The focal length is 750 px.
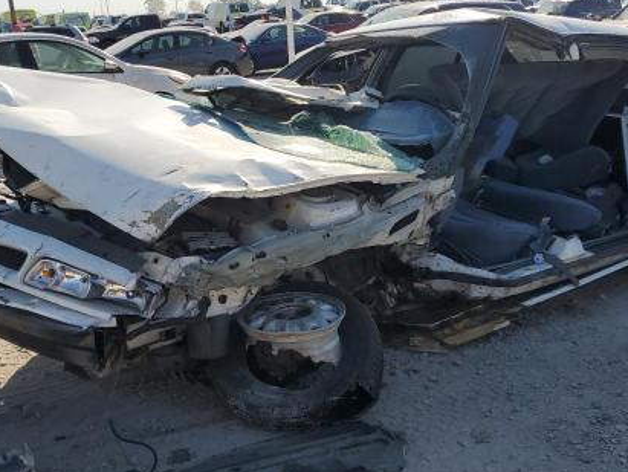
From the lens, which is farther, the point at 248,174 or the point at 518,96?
the point at 518,96

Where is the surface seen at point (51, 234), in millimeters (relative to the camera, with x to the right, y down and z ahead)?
(-1037, -6, 2970)

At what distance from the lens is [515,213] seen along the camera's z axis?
447 cm

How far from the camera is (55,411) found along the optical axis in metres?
3.47

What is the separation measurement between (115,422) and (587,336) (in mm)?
2540

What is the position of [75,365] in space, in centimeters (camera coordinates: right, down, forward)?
(-90, 49, 285)

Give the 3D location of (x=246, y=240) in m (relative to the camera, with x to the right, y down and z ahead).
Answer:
(-0.27, 0.02, 3.03)

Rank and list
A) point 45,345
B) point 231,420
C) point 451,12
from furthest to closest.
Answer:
point 451,12 > point 231,420 > point 45,345

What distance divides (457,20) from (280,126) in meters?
1.20

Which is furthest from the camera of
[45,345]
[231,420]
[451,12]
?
[451,12]

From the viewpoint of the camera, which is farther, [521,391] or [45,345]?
[521,391]

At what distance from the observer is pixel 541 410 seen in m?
3.41

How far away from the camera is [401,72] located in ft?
15.7

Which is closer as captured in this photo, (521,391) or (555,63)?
(521,391)

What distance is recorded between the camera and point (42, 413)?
3.46m

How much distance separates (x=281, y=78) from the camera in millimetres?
5035

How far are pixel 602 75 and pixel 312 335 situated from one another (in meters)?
2.90

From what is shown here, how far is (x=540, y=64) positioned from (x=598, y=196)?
36.0 inches

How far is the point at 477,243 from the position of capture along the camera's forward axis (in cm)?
409

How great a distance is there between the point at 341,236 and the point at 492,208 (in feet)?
5.66

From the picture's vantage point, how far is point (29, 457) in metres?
2.51

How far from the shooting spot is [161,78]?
9420 millimetres

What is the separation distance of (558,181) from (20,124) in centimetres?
320
